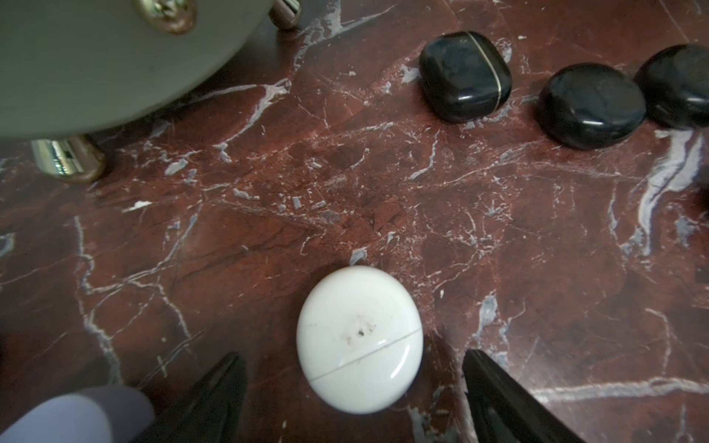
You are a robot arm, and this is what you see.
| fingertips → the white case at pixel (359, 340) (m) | 0.01 |
